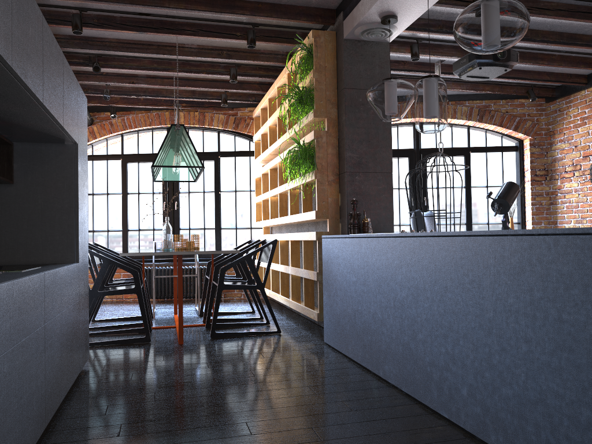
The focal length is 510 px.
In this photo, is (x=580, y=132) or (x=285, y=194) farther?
(x=580, y=132)

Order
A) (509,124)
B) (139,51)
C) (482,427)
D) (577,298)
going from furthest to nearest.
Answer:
(509,124) → (139,51) → (482,427) → (577,298)

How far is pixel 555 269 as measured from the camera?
1633 mm

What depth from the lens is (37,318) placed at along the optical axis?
2049 mm

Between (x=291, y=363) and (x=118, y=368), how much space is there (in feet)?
3.69

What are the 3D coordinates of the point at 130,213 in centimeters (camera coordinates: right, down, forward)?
(-1362, -97, 4229)

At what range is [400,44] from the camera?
16.4ft

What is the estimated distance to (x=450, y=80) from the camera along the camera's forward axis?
629cm

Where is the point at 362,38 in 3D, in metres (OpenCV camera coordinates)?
(0.52, -1.48, 4.06)

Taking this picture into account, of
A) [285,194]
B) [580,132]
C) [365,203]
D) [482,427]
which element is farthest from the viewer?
[580,132]

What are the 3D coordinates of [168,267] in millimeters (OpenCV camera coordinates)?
(-1721, 568, 6923)

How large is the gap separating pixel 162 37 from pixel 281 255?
246 cm

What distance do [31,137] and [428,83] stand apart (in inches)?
91.0

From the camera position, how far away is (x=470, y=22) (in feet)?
8.14

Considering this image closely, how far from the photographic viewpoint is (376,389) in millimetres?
2770

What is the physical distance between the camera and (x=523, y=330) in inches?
70.2

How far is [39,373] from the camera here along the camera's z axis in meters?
2.07

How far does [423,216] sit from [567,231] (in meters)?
3.80

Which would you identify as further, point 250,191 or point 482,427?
point 250,191

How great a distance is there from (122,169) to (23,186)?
171 inches

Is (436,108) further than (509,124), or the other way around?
(509,124)

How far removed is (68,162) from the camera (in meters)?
3.09

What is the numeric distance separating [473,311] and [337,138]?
7.96ft
